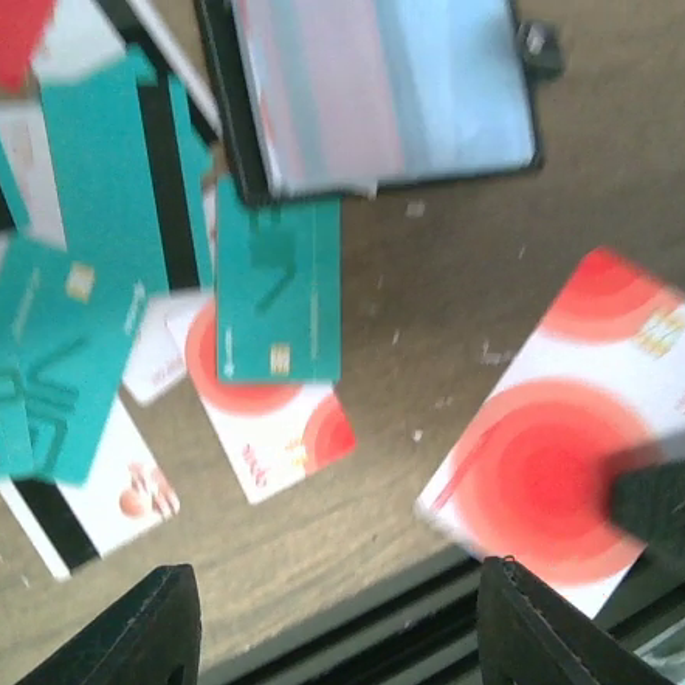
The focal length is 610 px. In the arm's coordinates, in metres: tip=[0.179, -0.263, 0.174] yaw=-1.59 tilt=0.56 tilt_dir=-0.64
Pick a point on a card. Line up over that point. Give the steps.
Card: pixel (76, 526)
Going straight down, the gripper lands at: (203, 467)
Offset right in the image ≈ -0.049 m
Offset up in the image ≈ -0.020 m
Image right, in the arm's axes = (cos(yaw), sin(yaw)) = (cos(-1.59), sin(-1.59)) = (-0.019, -1.000)
Image up, in the arm's axes = (-sin(yaw), cos(yaw)) = (1.000, -0.019)
Move = offset right × image right + offset up × image up = -0.049 × (-0.019, -1.000) + (-0.020) × (1.000, -0.019) = (-0.019, 0.049) m
Goal = tip + move = (0.179, -0.263) + (-0.019, 0.049) = (0.160, -0.214) m
Length of the move = √((-0.019)² + 0.049²) = 0.053 m
Lined up before the move (within 0.02 m)? 0.053 ≥ 0.02, so no
